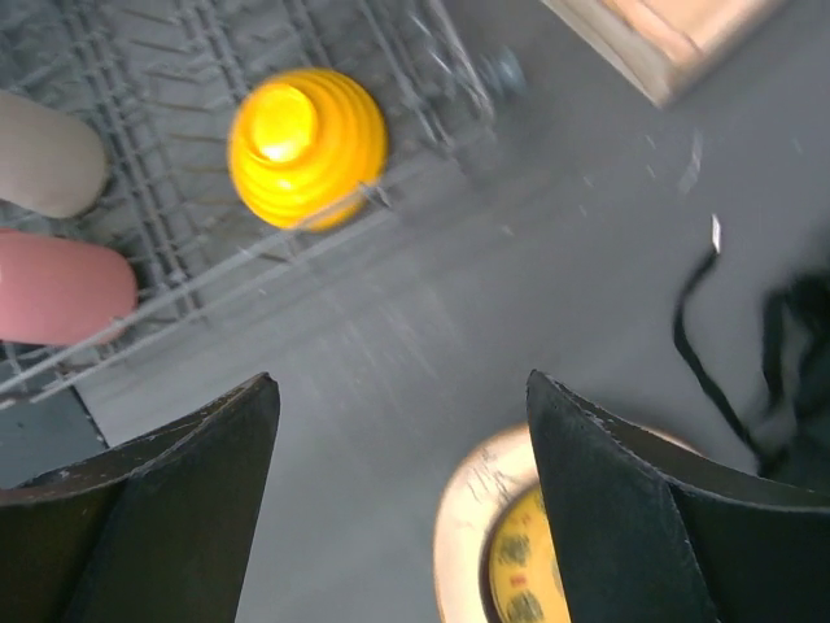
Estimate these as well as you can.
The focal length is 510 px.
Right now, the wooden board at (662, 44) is 285 millimeters from the gripper tips.
